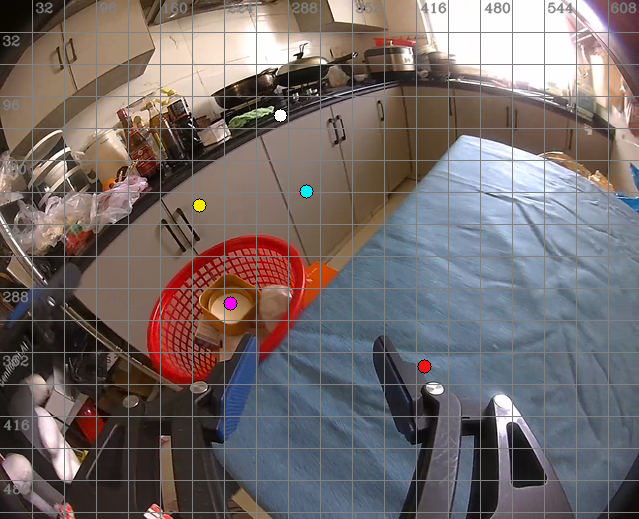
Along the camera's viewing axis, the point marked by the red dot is 15.6 centimeters out.
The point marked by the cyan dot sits 97.3 centimeters from the camera.
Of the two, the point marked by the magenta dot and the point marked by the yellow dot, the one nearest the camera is the point marked by the magenta dot.
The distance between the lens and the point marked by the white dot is 73.0 centimeters.
